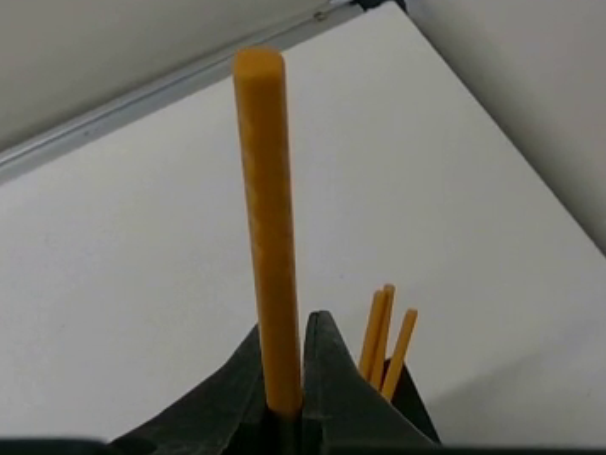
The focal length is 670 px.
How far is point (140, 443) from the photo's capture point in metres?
0.076

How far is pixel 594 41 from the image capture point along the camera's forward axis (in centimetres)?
35.2

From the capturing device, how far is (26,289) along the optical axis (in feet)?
1.593

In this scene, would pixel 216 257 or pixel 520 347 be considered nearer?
pixel 520 347

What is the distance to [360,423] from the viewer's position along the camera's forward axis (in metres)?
0.083

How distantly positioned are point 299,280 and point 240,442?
37.0cm

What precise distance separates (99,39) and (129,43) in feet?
0.084

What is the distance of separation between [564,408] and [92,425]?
0.948 ft

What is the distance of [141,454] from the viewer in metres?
0.071

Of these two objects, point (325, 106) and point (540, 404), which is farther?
point (325, 106)

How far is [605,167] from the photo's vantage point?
397mm

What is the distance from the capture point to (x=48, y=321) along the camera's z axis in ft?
1.534

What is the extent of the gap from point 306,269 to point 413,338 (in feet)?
0.286

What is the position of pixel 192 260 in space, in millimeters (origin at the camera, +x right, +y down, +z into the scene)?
(-77, 24, 472)

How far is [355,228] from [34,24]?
0.930ft

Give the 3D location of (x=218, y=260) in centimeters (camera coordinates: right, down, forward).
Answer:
(-5.9, 2.3, 46.8)

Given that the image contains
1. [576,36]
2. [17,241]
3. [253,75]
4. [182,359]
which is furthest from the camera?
[17,241]

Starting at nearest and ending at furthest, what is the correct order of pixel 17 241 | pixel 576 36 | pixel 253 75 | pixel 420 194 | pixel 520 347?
pixel 253 75 → pixel 576 36 → pixel 520 347 → pixel 420 194 → pixel 17 241

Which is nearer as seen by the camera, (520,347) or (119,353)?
(520,347)

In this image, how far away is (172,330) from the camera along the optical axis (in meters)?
0.447

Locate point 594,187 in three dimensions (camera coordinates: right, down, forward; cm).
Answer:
(18.7, -2.5, 42.0)

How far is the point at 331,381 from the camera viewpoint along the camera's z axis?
0.327ft

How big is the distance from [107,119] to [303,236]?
0.693 feet
